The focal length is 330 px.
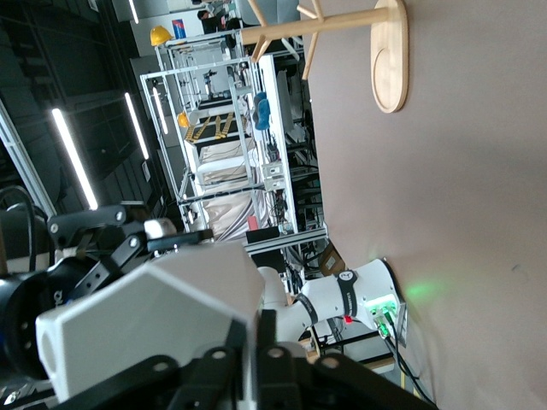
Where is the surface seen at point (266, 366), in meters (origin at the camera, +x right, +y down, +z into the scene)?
(-0.003, 0.053, 0.109)

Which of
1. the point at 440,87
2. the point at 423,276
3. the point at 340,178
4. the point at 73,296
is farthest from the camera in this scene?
the point at 340,178

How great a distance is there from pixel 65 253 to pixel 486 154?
20.66 inches

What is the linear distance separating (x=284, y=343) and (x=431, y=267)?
2.164 feet

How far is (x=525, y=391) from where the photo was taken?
0.495 meters

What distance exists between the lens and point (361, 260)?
119.4cm

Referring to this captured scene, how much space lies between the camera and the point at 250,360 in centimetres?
12.9

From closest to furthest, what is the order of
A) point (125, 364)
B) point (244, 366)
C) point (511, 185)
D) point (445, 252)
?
point (244, 366), point (125, 364), point (511, 185), point (445, 252)

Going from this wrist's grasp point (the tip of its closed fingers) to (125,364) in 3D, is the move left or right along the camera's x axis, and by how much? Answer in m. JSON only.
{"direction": "left", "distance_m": 0.059}

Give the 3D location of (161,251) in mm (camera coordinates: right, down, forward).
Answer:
(-83, 33, 241)

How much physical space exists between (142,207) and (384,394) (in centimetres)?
22.2

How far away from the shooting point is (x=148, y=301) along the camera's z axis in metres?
0.155

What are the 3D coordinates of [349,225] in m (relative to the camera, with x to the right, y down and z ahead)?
(0.281, 0.074, 1.252)

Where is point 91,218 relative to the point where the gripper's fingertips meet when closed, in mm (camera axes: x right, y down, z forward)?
(-133, -51, 91)

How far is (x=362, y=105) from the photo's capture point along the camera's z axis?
0.885 m

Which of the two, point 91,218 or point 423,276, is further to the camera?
point 423,276

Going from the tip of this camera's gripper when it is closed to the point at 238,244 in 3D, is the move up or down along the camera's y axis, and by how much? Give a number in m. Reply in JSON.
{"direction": "up", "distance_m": 0.037}

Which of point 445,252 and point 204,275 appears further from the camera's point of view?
point 445,252

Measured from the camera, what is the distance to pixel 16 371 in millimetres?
233

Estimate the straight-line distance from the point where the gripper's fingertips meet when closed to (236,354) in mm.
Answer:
41

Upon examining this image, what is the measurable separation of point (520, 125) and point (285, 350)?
0.439 metres

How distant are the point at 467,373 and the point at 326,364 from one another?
699 mm

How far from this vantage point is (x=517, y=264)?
45.4cm

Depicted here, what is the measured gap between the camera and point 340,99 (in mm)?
1050

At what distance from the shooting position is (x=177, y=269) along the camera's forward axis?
0.160 metres

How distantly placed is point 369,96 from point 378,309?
0.560m

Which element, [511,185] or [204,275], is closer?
[204,275]
